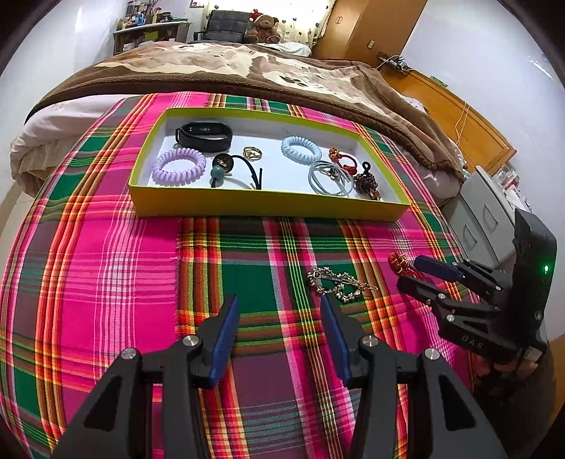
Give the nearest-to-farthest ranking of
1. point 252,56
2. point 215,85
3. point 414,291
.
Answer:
1. point 414,291
2. point 215,85
3. point 252,56

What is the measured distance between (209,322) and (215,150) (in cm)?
18.5

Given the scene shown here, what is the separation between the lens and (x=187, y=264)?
0.470ft

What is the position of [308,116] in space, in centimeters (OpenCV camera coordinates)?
(5.2, -22.7, 34.0)

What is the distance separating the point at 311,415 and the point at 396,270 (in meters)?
0.157

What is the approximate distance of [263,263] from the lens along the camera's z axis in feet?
0.530

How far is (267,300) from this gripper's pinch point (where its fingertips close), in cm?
1.8

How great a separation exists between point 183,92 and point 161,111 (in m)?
0.079

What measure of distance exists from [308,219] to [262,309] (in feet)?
0.315

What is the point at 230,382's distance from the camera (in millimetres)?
109

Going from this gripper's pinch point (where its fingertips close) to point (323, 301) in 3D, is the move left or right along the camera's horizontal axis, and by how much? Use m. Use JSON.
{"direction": "right", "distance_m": 0.024}

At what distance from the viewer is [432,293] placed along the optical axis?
15.3cm

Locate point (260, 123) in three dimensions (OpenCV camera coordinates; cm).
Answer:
(-2.4, -15.4, 24.9)

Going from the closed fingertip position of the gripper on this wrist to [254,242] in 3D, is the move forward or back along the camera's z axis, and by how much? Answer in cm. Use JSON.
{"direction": "forward", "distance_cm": 3.8}

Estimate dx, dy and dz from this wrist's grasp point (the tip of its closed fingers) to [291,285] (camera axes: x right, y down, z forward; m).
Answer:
(0.009, -0.004, 0.028)

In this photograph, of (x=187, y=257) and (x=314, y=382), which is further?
(x=187, y=257)

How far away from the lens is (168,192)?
5.37 inches

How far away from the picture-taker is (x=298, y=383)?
119mm

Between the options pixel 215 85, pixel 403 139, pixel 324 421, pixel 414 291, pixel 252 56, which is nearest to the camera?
pixel 324 421

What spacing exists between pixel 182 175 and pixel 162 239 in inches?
2.60

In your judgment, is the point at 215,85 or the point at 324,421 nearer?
the point at 324,421

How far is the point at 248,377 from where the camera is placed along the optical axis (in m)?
0.114

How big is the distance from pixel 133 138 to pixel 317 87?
2.883ft

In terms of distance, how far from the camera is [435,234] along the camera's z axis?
257 mm

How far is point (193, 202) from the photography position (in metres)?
0.151

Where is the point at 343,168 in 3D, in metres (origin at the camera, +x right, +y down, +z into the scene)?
(0.081, -0.093, 0.254)

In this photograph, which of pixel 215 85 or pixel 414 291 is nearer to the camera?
pixel 414 291
